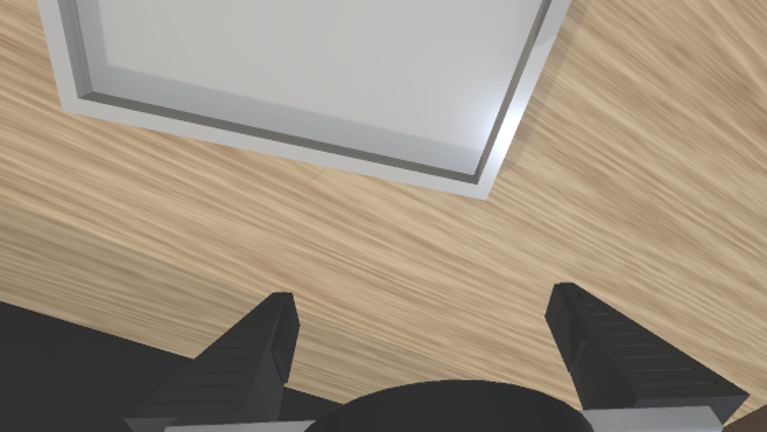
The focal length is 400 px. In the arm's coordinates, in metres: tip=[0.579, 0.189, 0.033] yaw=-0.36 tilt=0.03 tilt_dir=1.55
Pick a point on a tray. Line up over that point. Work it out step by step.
Tray: at (311, 23)
Going straight down, the gripper lands at: (411, 187)
Gap right in the picture: about -0.040 m
Gap up in the picture: about 0.078 m
Picture right, in the arm's axes = (cos(yaw), sin(yaw)) = (cos(-0.36), sin(-0.36)) = (0.936, -0.352)
Picture up, in the arm's axes = (-sin(yaw), cos(yaw)) = (0.352, 0.936)
Move = gap right * picture right + gap up * picture up = -0.040 * (0.936, -0.352) + 0.078 * (0.352, 0.936) = (-0.010, 0.087) m
Goal = tip + move = (0.579, 0.189) + (-0.010, 0.087) = (0.569, 0.276) m
Distance to move = sqrt((-0.010)^2 + 0.087^2) = 0.088 m
Lined up before moving (within 0.02 m)? 0.088 >= 0.02, so no
